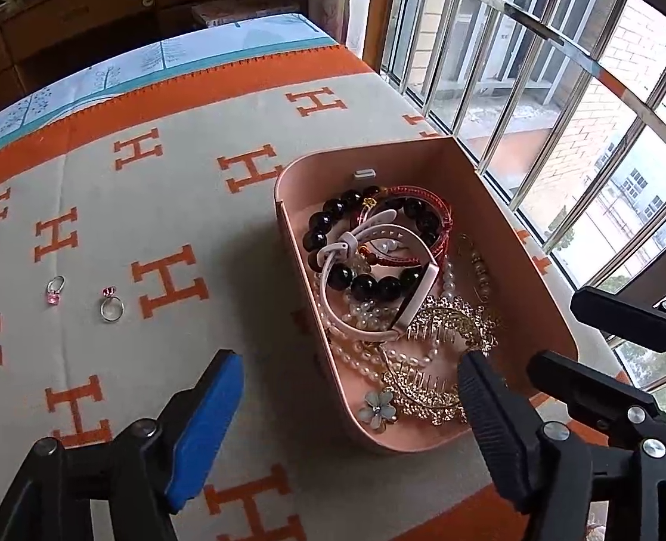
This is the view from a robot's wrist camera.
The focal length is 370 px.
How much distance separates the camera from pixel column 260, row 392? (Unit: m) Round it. roughly 0.19 meters
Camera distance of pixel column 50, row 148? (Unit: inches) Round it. roughly 11 inches
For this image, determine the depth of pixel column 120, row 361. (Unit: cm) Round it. roughly 19 centimeters
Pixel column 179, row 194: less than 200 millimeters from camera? no
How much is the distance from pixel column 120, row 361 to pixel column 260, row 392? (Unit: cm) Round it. roughly 9 centimeters
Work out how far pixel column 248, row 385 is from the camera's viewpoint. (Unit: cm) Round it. roughly 19 centimeters
